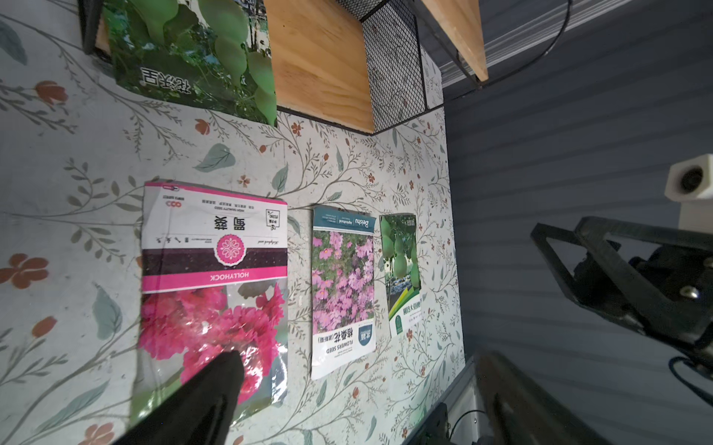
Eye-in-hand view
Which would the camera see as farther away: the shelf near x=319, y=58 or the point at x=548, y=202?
The point at x=548, y=202.

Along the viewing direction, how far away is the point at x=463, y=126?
68.5 cm.

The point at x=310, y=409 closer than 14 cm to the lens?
No.

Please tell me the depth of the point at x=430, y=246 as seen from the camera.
50.9 cm.

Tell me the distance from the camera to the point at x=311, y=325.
26.6 cm.

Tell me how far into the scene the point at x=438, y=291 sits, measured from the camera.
51.4 cm.

